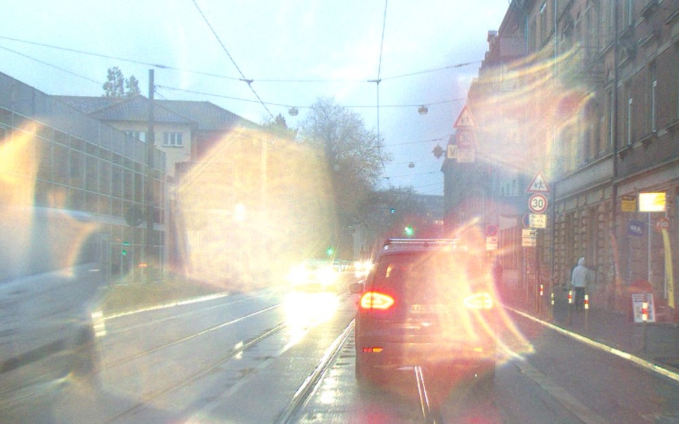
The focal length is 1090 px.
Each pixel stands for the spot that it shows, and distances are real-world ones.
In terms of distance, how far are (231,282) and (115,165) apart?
25.6ft

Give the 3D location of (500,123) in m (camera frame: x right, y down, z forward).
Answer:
(5.22, -2.73, 35.03)

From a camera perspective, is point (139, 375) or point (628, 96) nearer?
point (139, 375)

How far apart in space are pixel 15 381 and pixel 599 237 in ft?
100

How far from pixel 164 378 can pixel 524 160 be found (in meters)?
22.8

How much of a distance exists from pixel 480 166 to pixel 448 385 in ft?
74.4

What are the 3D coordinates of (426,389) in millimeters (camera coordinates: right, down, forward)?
(1051, 2044, 13050)

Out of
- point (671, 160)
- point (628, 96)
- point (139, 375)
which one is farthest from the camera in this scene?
point (628, 96)

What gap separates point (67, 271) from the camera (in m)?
11.6

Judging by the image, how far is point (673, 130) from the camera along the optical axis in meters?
27.5

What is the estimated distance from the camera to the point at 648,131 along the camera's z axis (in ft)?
99.9

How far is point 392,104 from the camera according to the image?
116ft

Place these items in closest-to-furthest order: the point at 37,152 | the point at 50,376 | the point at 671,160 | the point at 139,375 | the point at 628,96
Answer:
the point at 50,376 < the point at 139,375 < the point at 671,160 < the point at 628,96 < the point at 37,152

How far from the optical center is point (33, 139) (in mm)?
39510

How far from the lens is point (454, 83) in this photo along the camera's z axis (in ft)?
115

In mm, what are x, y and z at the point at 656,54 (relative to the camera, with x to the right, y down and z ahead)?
(8730, -4172, 29638)

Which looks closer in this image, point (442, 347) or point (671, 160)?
point (442, 347)

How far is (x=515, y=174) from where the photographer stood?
115ft

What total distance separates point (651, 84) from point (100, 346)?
857 inches

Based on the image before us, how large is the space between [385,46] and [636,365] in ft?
65.9

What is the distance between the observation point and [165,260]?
204 ft

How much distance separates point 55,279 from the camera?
11.2 metres

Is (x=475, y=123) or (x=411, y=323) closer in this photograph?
(x=411, y=323)
